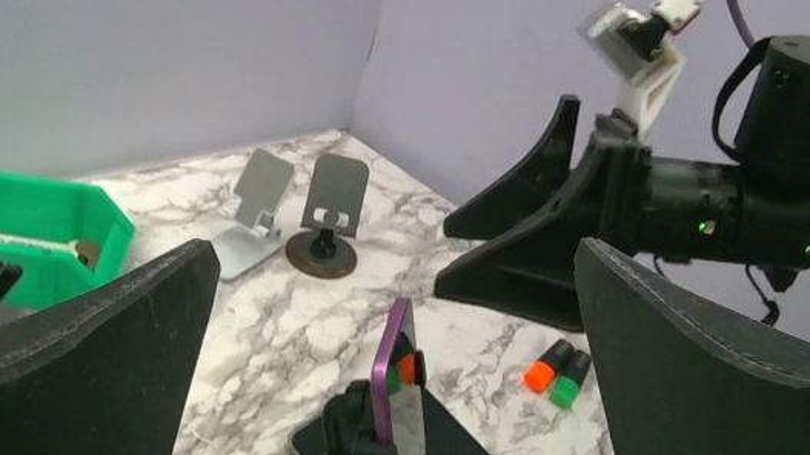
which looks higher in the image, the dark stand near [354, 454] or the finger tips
the finger tips
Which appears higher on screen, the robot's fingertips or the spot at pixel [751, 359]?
the robot's fingertips
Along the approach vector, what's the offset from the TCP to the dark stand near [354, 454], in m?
0.005 metres
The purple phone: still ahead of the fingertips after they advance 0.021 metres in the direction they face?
yes
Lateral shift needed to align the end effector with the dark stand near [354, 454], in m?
0.028 metres left
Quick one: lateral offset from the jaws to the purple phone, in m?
0.007 metres left
